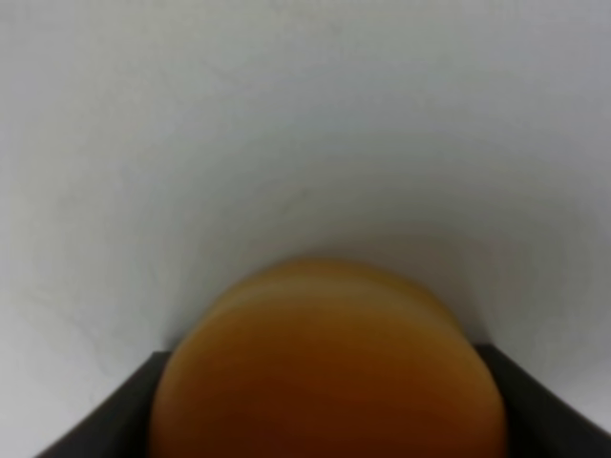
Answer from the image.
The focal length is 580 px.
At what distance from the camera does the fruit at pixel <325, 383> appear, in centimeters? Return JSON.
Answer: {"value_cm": 8.8}
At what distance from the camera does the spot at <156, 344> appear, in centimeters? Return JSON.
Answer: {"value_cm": 12.4}
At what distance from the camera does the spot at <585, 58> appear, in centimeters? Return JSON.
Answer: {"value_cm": 10.2}
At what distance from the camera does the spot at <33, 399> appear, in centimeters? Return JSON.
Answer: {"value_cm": 13.0}
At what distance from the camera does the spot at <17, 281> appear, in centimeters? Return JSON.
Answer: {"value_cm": 11.9}
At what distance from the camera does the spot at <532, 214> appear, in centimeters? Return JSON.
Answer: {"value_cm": 11.3}
